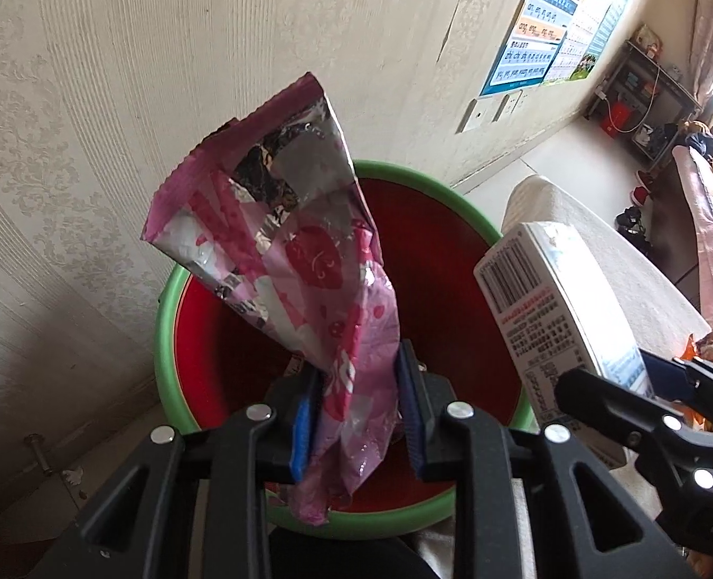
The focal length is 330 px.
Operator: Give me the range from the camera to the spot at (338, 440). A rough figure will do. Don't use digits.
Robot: ten centimetres
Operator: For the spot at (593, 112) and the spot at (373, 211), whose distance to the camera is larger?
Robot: the spot at (593, 112)
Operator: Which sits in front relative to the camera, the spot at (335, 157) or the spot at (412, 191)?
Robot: the spot at (335, 157)
